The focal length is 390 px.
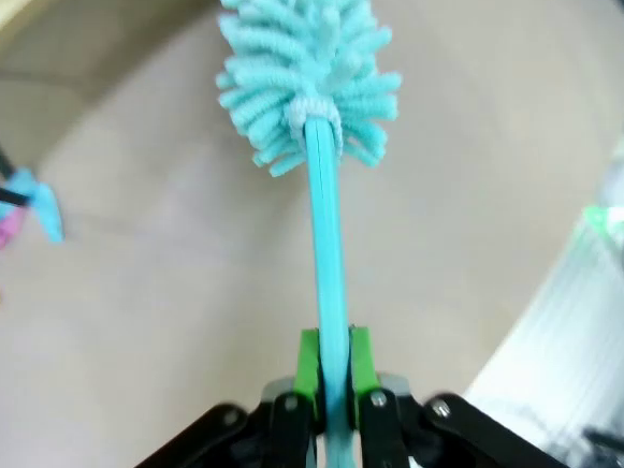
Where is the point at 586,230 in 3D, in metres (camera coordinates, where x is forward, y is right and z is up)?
(0.553, 0.472, 0.011)

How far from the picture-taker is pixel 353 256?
31.1 centimetres

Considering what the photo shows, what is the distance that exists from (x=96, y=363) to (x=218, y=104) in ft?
0.75

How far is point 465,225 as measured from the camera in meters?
0.34

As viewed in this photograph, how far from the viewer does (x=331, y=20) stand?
137 mm

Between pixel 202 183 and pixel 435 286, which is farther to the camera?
pixel 435 286

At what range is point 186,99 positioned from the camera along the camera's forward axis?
0.29 m

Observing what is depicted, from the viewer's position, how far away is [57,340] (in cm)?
25.6

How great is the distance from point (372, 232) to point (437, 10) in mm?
251

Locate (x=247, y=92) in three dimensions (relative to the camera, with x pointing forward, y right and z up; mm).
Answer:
(148, -26, 57)

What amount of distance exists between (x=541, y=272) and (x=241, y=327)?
0.986ft

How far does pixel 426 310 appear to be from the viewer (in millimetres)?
322

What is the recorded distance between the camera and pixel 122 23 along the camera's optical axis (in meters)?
0.28

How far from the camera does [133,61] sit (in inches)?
11.13

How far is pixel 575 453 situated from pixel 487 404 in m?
0.29

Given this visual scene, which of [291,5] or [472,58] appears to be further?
[472,58]

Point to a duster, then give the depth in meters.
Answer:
(308, 62), 0.142 meters

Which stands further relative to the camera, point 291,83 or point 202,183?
point 202,183
